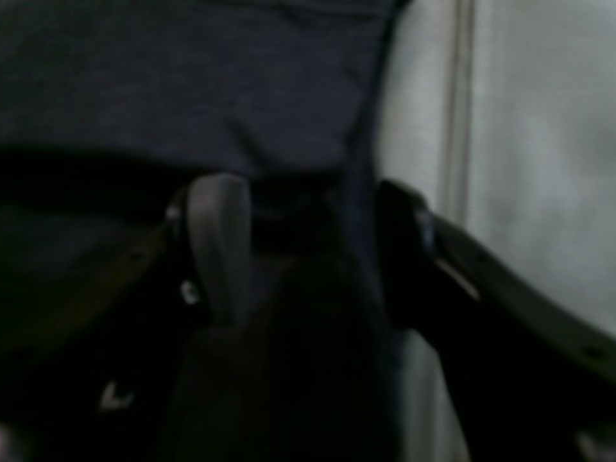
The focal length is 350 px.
the camera and the surface at (x=600, y=143) more than 23 cm apart?
no
the camera and the surface at (x=587, y=122) more than 7 cm apart?
yes
the camera and the surface at (x=606, y=210) more than 6 cm apart?
yes
the camera and the surface at (x=517, y=75) more than 30 cm apart?
no
the camera and the surface at (x=410, y=443) more than 7 cm apart?
yes
the camera and the surface at (x=0, y=237) more than 9 cm apart?
yes
